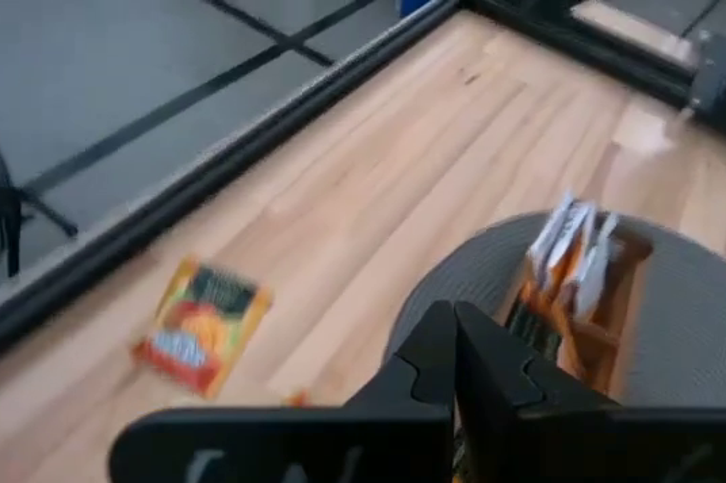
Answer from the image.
For the orange-red ahmad tea sachet, is its width over 1 inch? -> yes
what is distance of the orange-red ahmad tea sachet to the camera -> around 11.4 inches
